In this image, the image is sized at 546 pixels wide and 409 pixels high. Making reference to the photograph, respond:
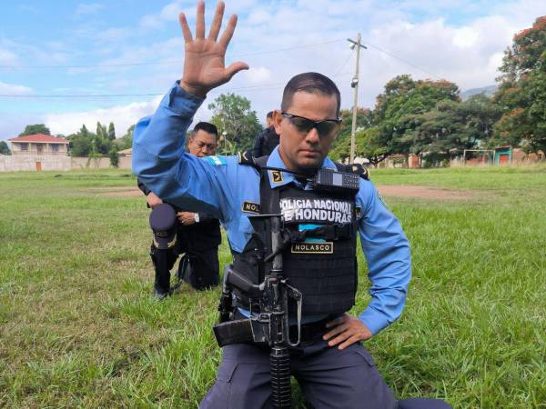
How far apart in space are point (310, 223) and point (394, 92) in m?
62.5

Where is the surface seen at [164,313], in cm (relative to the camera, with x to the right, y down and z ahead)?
(-83, 83, 346)

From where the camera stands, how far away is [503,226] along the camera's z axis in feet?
20.2

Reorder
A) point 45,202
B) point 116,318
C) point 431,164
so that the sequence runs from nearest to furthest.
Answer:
point 116,318 < point 45,202 < point 431,164

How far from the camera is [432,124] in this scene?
4719 cm

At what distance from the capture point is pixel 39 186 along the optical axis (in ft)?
74.7

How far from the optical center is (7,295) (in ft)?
12.8

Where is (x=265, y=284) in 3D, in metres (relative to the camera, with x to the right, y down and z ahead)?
(-0.03, 0.32, 1.82)

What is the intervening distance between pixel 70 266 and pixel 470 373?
4122 mm

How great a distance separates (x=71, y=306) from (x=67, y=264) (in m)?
1.56

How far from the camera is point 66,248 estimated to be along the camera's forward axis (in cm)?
600

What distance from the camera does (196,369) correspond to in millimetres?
2512

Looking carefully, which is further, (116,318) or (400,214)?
(400,214)

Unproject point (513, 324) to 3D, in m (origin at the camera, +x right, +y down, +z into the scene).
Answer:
(1.55, 0.77, 2.90)

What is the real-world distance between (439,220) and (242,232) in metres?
5.49

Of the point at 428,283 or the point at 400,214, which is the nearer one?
the point at 428,283

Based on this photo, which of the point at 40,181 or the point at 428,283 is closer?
the point at 428,283

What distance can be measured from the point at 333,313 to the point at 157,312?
1869 mm

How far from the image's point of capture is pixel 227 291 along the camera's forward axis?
198 centimetres

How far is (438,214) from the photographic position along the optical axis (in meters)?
7.29

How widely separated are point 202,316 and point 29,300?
1532mm

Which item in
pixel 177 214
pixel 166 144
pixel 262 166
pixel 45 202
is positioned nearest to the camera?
pixel 166 144

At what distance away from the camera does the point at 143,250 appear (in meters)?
5.93
